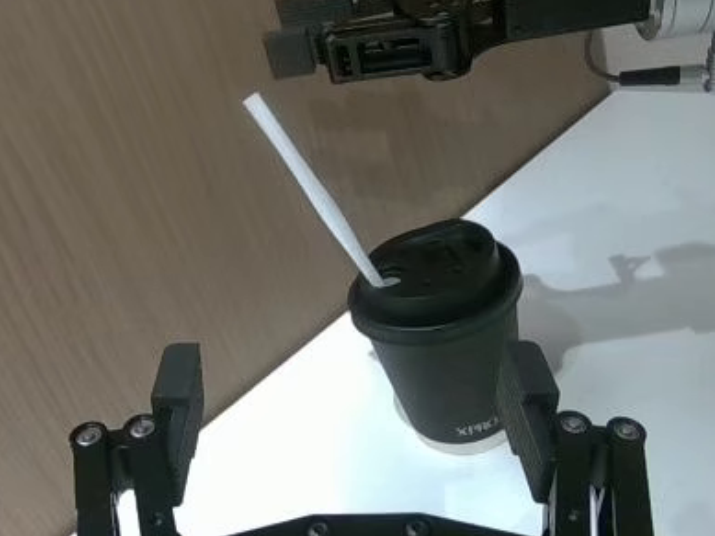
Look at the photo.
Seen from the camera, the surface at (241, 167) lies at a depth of 18 inches.
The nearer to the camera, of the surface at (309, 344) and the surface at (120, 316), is the surface at (120, 316).
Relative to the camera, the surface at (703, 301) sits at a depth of 18 inches.
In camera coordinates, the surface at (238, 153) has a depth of 18 inches.
